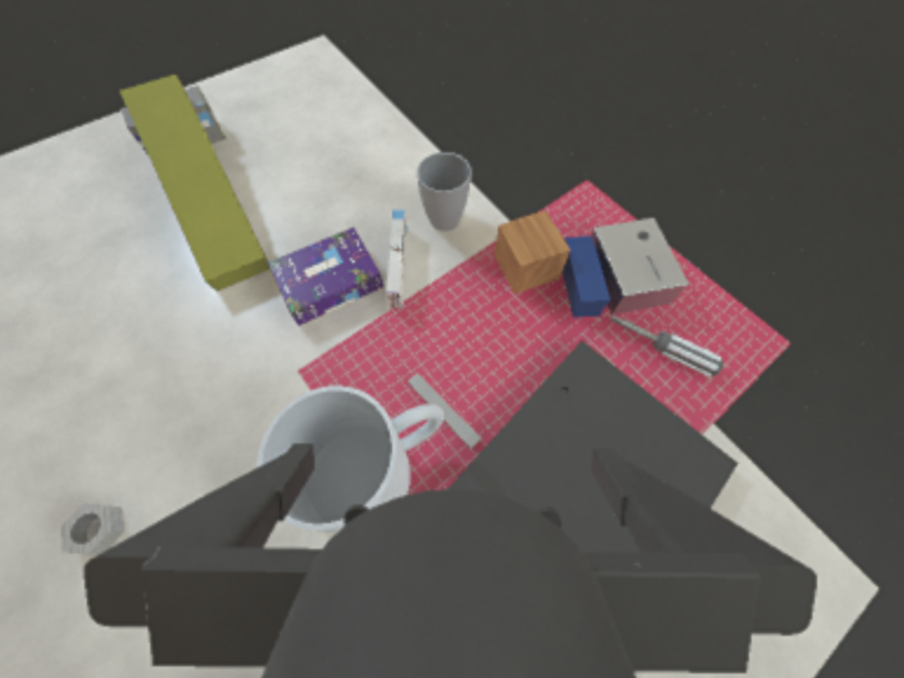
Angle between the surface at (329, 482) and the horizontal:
0 deg
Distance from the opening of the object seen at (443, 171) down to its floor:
6.8cm
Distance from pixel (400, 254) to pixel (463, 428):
17.3cm
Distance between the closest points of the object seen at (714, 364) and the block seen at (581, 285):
0.9cm
